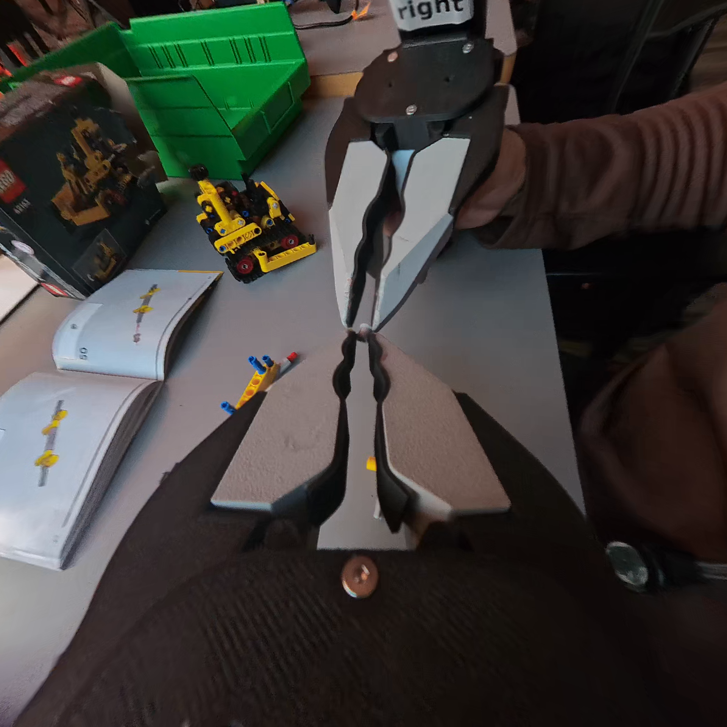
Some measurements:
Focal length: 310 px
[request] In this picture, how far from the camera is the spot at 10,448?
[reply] Around 0.200 m.
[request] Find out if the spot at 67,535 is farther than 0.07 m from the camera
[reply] Yes.
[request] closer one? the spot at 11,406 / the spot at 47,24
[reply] the spot at 11,406
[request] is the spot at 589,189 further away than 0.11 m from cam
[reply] Yes.
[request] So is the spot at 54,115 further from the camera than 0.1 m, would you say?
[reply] Yes.
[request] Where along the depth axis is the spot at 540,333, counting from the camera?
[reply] Around 0.216 m.
